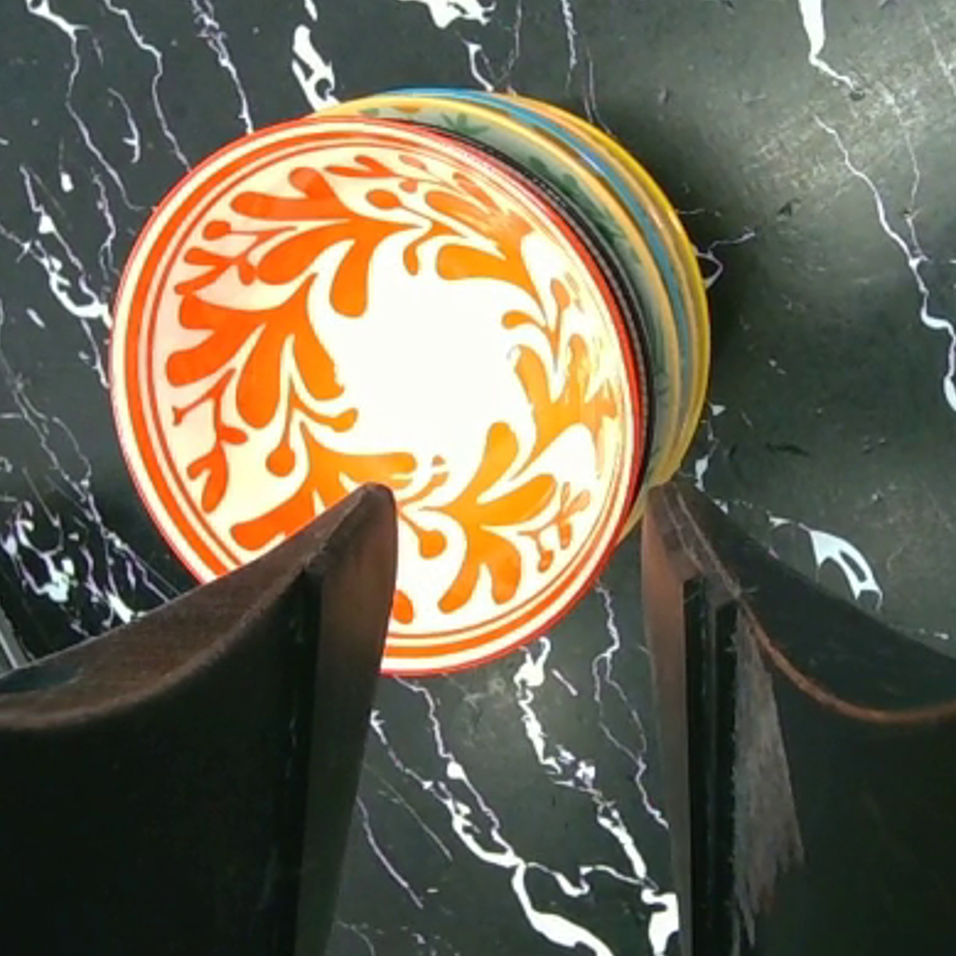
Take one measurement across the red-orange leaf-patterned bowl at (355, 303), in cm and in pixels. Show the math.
True span ~ 11.3 cm
Edges: (130, 259), (625, 510)
Apparent span = sqrt((625 - 130)**2 + (510 - 259)**2) = 555 px
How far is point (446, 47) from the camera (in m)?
0.30
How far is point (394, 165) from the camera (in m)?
0.20
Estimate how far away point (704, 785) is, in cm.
10.5
